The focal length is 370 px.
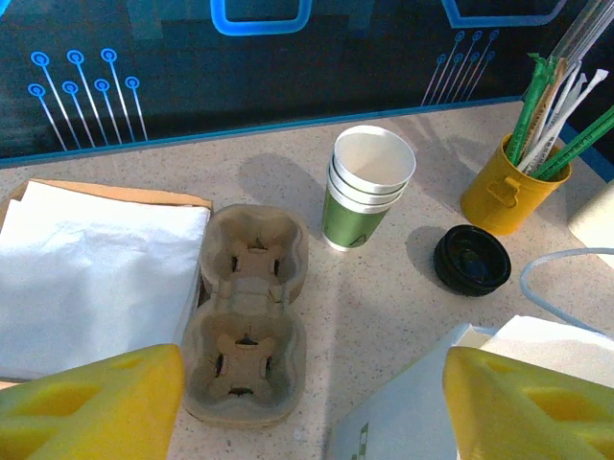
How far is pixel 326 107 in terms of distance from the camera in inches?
25.30

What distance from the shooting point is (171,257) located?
0.406 m

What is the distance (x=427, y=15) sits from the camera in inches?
22.37

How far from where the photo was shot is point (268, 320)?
13.58 inches

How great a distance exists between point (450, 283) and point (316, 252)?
6.71 inches

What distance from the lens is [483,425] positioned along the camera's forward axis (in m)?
0.074

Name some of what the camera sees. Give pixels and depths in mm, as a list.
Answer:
- pulp cup carrier (246,325): 346 mm
- black lid (472,259): 478 mm

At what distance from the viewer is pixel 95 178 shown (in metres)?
0.498

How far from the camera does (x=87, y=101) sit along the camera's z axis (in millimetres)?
490

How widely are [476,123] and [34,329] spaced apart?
0.734 m

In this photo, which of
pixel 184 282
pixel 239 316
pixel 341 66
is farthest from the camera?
pixel 341 66

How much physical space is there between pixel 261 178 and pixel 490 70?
506 millimetres

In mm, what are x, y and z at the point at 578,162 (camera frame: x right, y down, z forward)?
(494, -122, 673)

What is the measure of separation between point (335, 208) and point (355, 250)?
0.295ft

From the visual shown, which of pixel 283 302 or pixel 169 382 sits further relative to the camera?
pixel 283 302

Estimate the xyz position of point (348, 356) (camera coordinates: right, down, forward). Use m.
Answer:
(0.045, 0.139, 0.406)

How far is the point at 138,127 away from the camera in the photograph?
547 millimetres

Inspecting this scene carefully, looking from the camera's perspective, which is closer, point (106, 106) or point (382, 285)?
point (382, 285)
